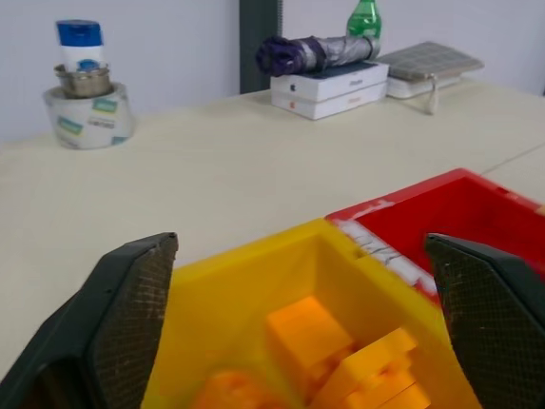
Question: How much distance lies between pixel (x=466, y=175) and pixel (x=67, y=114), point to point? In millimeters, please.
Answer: 422

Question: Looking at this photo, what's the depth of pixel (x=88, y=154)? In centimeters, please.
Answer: 44.6

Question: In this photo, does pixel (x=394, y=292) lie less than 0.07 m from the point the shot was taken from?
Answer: Nope.

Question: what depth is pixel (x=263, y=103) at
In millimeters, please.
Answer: 625

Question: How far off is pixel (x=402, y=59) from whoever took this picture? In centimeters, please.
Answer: 67.8

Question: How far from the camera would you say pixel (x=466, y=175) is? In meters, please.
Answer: 0.265

